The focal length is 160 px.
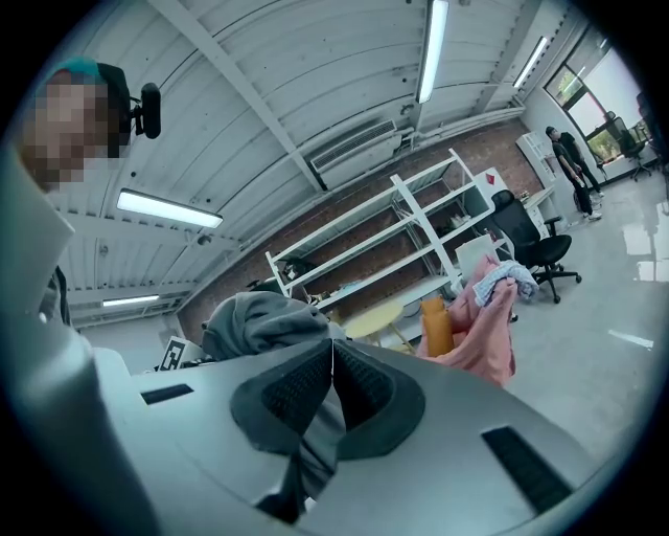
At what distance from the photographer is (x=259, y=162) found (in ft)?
5.411

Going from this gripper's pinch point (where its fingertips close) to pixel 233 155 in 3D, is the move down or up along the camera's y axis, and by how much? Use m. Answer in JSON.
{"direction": "up", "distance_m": 1.260}

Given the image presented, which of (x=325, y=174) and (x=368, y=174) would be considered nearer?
(x=325, y=174)

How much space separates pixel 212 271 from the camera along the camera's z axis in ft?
10.423

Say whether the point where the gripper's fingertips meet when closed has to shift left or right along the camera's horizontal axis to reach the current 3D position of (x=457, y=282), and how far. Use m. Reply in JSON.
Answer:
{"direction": "right", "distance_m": 1.419}

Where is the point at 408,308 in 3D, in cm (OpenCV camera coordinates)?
(115.3, 68.0, 229.8)

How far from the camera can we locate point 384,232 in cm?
182.8

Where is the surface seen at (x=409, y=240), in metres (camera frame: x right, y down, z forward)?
(1.195, -0.397, 2.375)

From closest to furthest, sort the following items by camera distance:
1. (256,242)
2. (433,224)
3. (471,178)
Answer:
(471,178) < (433,224) < (256,242)

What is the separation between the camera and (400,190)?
1.771m

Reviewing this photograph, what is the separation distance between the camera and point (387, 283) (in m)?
2.460

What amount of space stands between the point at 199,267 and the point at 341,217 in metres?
3.468

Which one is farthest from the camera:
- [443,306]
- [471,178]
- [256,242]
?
[256,242]

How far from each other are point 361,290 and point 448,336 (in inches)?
69.87

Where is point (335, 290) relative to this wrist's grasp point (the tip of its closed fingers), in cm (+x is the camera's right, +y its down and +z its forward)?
(1.2, 37.3, 250.3)

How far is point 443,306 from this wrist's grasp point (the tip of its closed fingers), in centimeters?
114.0

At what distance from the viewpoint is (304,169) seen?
6.358 feet

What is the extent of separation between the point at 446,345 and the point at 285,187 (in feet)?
9.148

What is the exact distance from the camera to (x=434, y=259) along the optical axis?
2242 millimetres

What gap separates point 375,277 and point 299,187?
6.404 feet

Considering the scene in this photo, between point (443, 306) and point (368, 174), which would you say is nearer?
point (443, 306)

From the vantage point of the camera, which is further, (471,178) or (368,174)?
(368,174)

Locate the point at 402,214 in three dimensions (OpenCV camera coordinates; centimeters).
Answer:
(104.7, -78.1, 224.7)

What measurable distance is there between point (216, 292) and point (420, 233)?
4.356 meters

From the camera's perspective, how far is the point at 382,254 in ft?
8.106

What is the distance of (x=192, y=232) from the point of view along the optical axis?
1973 millimetres

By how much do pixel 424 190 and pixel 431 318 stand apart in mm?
2307
